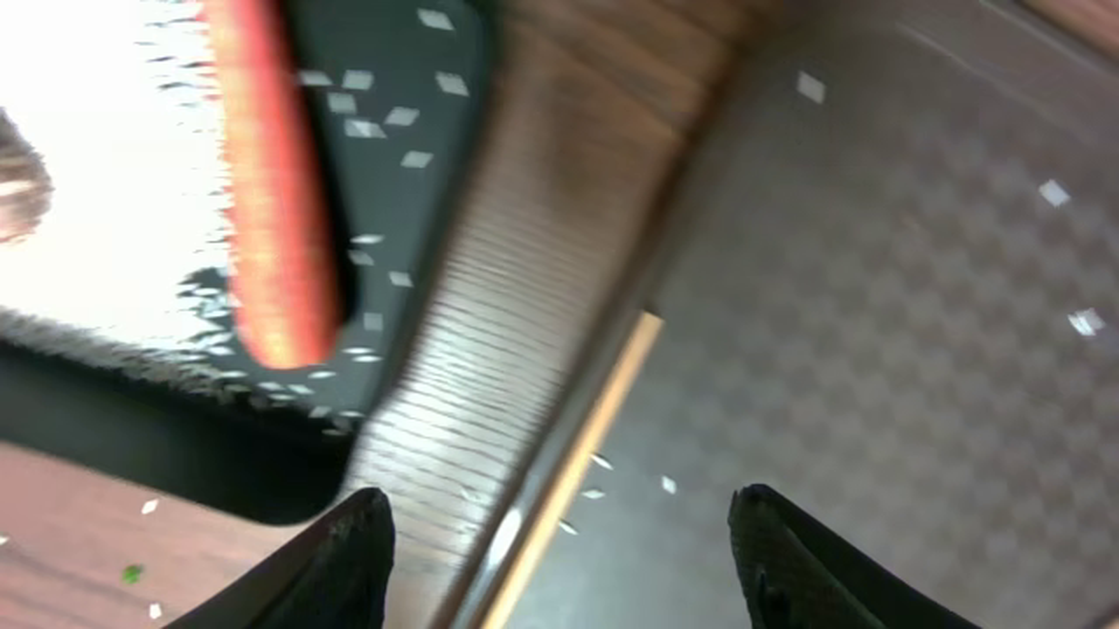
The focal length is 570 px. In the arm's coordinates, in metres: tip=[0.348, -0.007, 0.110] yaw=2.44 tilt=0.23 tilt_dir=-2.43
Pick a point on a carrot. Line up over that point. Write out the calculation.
Carrot: at (285, 276)
Spot straight below the gripper: (549, 333)
Gap right in the image: about -0.082 m
Gap up in the image: about 0.025 m
Image right, in the arm's axes = (cos(yaw), sin(yaw)) = (cos(2.44), sin(2.44)) = (-0.764, 0.645)
Image up, in the arm's axes = (-sin(yaw), cos(yaw)) = (-0.645, -0.764)
Move = gap right * image right + gap up * image up = -0.082 * (-0.764, 0.645) + 0.025 * (-0.645, -0.764) = (0.047, -0.072) m
Target = tip + move = (0.348, -0.007) + (0.047, -0.072) = (0.395, -0.079) m
Length of the move = sqrt(0.047^2 + (-0.072)^2) = 0.086 m
Lined up before the move (within 0.02 m)? 0.086 >= 0.02, so no
